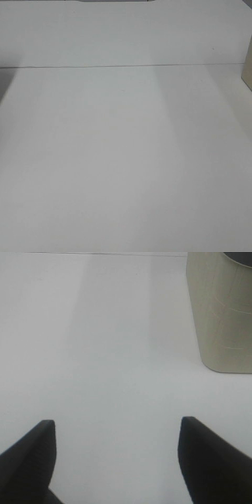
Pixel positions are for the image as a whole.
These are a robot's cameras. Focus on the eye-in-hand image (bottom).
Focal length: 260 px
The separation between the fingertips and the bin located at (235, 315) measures 10.7 inches.
